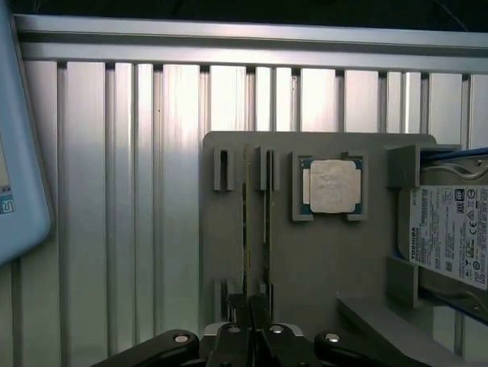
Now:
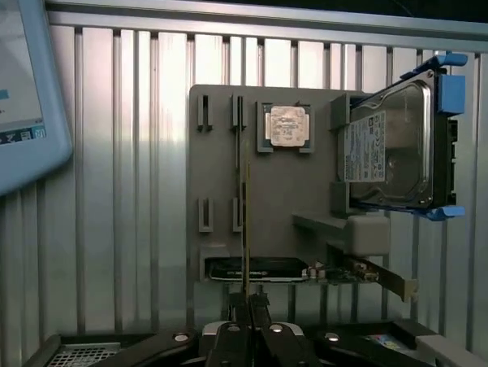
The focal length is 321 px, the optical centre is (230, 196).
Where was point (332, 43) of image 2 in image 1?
[389, 71]
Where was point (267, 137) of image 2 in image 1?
[305, 201]
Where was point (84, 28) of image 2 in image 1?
[69, 63]
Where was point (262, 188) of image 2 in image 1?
[297, 264]
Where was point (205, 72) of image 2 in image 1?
[223, 112]
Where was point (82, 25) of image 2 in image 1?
[66, 59]
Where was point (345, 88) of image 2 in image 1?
[406, 130]
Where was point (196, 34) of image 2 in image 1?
[211, 65]
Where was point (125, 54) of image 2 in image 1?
[121, 93]
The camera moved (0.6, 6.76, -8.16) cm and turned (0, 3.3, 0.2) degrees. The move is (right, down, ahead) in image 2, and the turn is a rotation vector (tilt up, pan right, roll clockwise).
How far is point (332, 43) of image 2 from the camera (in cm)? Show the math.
Match in image 1: (389, 71)
Lens distortion: small
Without the rotation = (389, 71) rotated by (0, -3.3, -0.2) degrees = (366, 74)
Shift in x = 366 - 332 = 34 px
Pixels from centre = 366 - 230 = 136 px
Depth = (focal length * move right - pixels from centre * move ahead) / shift = (321 * 0.6 - 136 * (-8.16)) / 34 = (192.6 - (-1109.76)) / 34 = 1302.36 / 34 = 38.3 cm
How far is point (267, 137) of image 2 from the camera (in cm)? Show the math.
Match in image 1: (305, 201)
Lens distortion: small
Without the rotation = (305, 201) rotated by (0, -3.3, -0.2) degrees = (286, 201)
Shift in y = 201 - 137 = 64 px
Pixels from centre = 201 - 196 = 5 px
Depth = (focal length * move down - pixels from centre * move ahead) / shift = (321 * 6.76 - 5 * (-8.16)) / 64 = (2169.96 - (-40.8)) / 64 = 2210.76 / 64 = 34.5 cm
